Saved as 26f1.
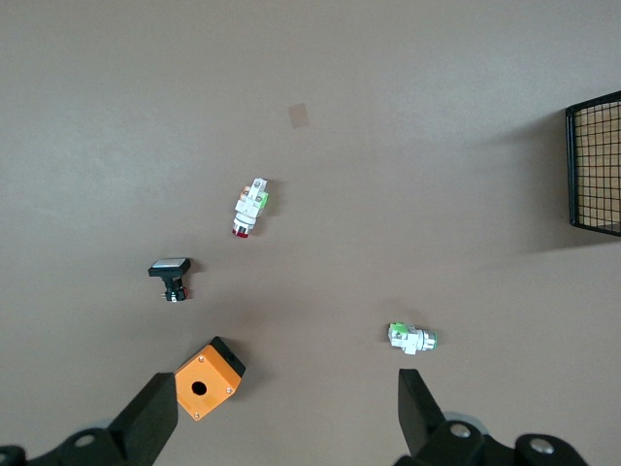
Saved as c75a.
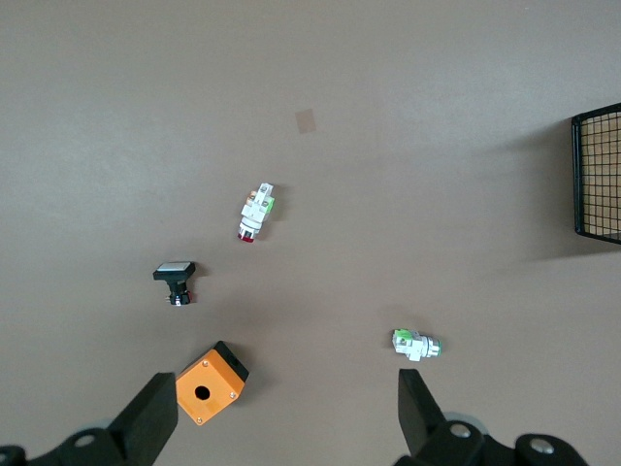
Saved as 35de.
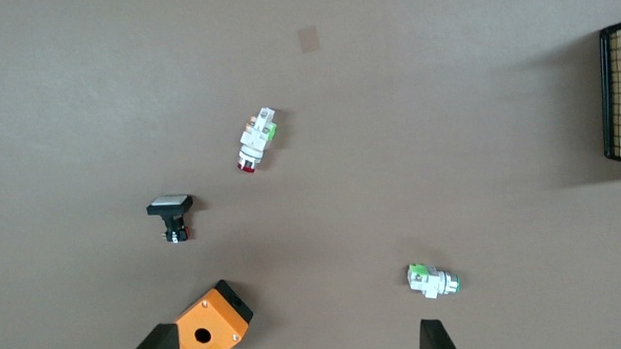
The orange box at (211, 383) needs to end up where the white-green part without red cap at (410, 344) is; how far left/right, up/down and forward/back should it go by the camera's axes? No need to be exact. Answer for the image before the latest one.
right: 27 cm, up: 5 cm, back: 0 cm

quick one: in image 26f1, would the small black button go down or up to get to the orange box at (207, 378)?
down

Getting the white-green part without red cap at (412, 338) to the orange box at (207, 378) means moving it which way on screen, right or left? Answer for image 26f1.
left

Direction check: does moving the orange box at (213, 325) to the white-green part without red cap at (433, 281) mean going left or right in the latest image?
right

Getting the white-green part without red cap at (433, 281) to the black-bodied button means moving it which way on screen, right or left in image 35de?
left

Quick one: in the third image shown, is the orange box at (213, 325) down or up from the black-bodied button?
down

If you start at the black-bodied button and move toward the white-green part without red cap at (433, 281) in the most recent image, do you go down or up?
down

